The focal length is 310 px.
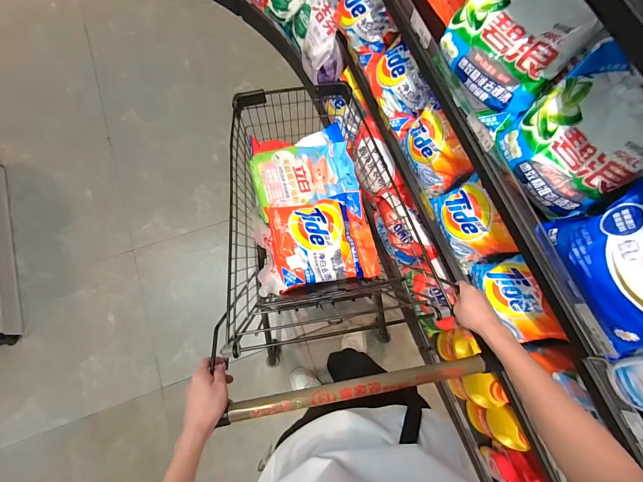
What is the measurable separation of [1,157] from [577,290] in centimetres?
238.5

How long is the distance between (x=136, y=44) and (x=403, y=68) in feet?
5.62

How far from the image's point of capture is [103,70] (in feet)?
5.71

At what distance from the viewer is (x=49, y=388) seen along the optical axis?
1264 millimetres

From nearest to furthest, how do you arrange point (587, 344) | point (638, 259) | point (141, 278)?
point (638, 259) < point (587, 344) < point (141, 278)

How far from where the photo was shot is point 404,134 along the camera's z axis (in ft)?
3.28

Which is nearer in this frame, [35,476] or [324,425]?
[324,425]

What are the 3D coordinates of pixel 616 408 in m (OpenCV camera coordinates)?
(0.531, 0.301, 0.559)

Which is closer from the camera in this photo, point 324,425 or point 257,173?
point 324,425

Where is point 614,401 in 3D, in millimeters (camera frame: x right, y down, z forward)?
(528, 289, 560)

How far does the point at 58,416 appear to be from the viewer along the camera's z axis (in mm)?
1231

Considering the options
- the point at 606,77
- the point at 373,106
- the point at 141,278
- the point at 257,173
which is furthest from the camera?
the point at 141,278

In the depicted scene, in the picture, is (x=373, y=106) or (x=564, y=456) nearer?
(x=564, y=456)

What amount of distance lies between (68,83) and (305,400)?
2150mm

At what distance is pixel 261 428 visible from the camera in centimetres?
121.9

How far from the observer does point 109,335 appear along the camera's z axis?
130.2 cm

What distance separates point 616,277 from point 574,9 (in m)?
0.43

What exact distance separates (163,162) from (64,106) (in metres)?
0.73

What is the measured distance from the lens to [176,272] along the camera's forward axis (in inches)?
55.10

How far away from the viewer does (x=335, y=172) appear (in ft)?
3.24

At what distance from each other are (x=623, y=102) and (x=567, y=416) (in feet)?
1.63

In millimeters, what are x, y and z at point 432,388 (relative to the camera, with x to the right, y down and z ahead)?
(468, 624, 1315)

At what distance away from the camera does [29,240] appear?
4.610 ft
